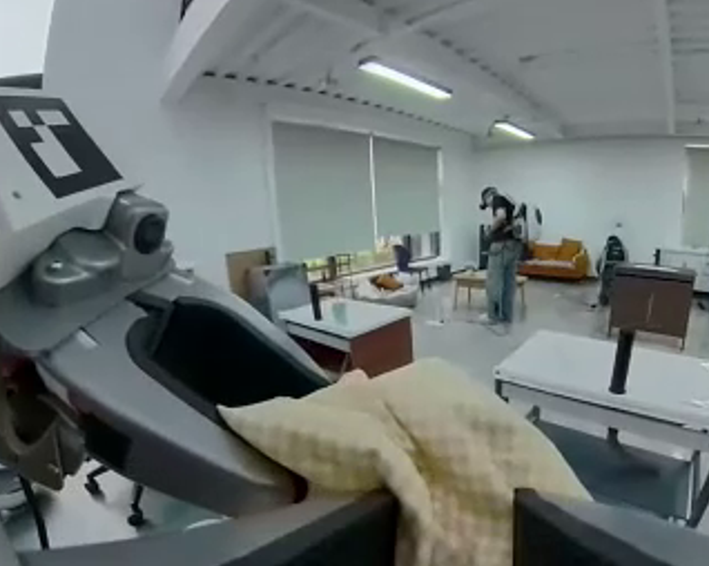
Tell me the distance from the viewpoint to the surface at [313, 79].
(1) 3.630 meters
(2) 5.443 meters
1

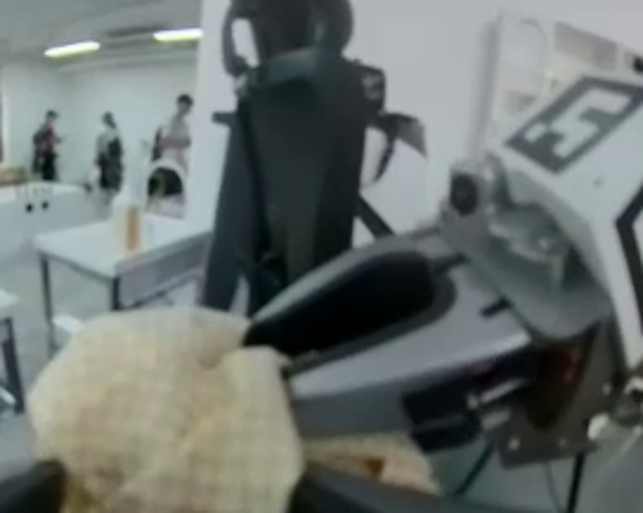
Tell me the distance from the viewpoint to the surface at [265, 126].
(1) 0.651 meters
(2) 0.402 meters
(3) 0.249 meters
1

